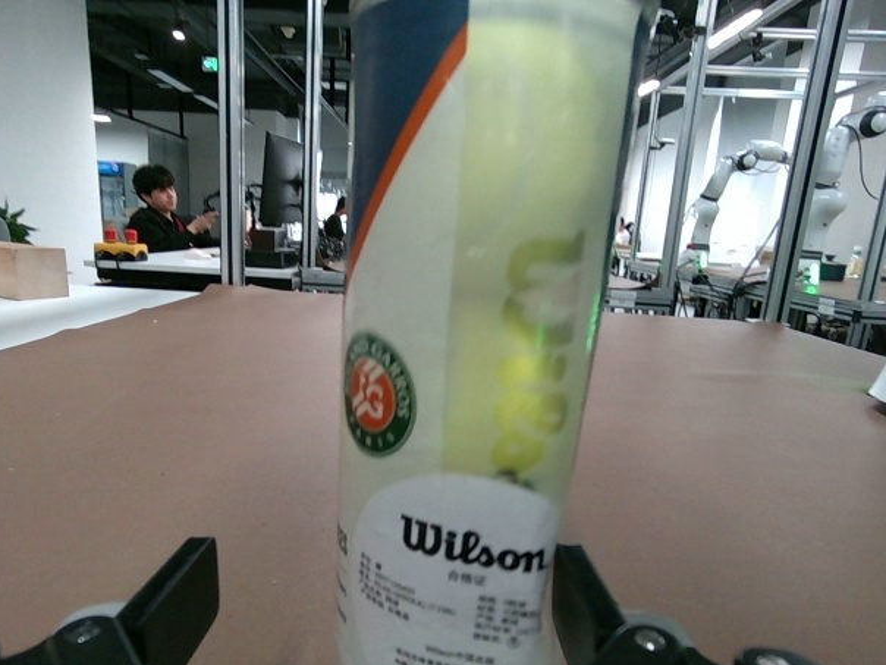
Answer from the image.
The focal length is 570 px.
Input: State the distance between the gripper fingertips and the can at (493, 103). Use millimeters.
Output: 127
